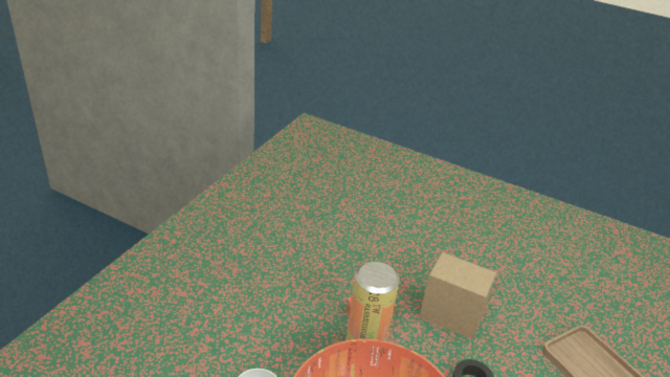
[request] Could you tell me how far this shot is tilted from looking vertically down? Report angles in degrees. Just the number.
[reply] 54
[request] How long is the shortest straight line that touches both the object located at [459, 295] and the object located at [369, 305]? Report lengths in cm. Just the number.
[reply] 7
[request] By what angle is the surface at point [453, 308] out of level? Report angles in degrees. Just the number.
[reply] 90
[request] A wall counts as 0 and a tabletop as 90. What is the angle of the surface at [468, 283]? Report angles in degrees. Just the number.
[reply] 89
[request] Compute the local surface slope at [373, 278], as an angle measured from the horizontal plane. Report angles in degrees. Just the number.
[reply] 0
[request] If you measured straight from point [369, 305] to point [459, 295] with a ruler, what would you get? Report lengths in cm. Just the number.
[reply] 15
